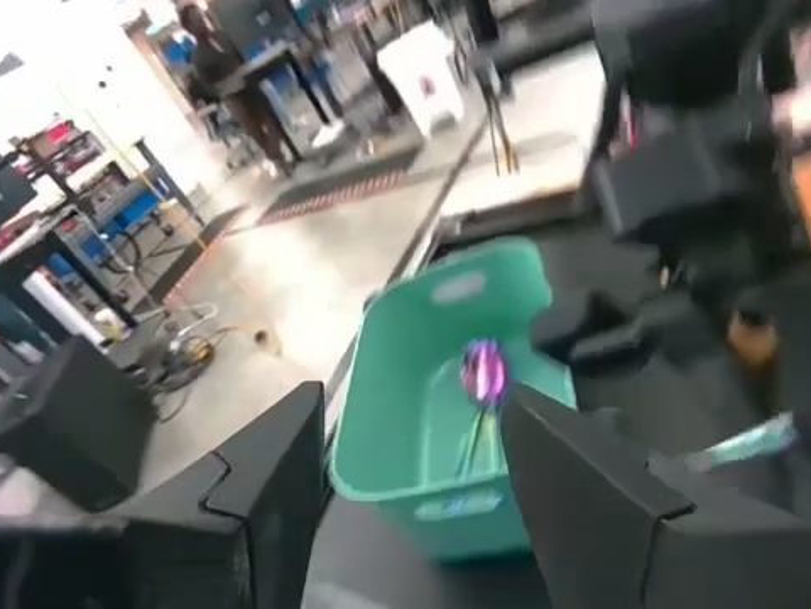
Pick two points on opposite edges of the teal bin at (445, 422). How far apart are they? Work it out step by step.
Physical size: about 29.7 cm
Edges: (425, 551), (496, 241)
Size in pixels = sqrt((496 - 425)^2 + (551 - 241)^2) = 318 px
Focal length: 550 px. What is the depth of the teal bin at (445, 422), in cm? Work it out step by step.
Distance = focal length * physical size / size in pixels = 550 * 29.7 / 318 = 51.4 cm
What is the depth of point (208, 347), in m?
3.029
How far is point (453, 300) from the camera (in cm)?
59.1
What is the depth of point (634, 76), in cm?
23.6
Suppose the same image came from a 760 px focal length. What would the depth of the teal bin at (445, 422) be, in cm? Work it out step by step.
Distance = focal length * physical size / size in pixels = 760 * 29.7 / 318 = 71.0 cm
